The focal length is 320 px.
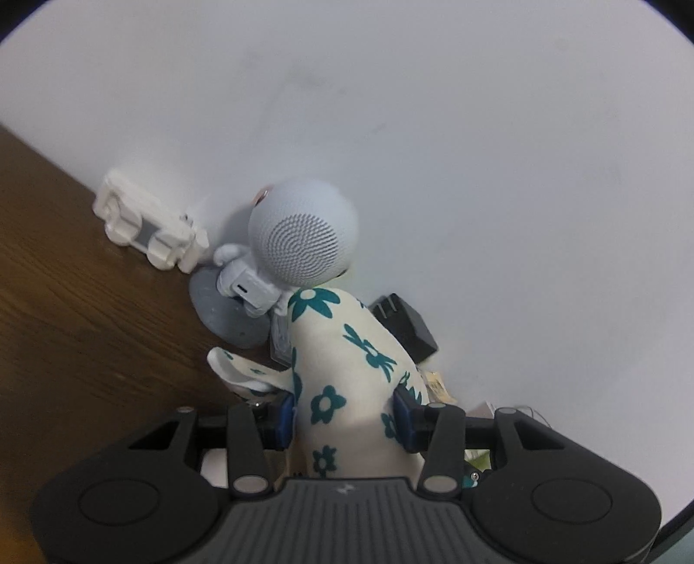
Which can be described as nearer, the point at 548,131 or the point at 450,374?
the point at 548,131

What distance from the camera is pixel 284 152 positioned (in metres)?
0.234

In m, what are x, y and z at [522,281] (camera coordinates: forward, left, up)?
(0.373, -0.219, 0.036)

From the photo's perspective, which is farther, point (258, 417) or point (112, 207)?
point (112, 207)

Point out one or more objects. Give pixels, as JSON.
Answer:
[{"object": "brown wooden table", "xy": [65, 304]}]

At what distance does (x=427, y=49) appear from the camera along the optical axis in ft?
0.645

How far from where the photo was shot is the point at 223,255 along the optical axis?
0.231m

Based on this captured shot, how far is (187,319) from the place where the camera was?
206 millimetres

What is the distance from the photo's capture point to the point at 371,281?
329 mm

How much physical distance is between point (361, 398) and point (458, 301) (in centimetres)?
28.0

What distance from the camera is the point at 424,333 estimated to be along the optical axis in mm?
319

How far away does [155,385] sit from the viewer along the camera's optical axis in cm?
15.4

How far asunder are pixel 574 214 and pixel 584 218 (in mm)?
25

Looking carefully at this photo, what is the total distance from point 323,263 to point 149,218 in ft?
0.435

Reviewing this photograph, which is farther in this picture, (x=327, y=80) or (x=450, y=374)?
(x=450, y=374)

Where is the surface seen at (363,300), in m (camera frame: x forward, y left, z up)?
(0.342, -0.013, 0.010)

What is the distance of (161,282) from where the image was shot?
205mm

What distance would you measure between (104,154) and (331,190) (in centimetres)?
19.9
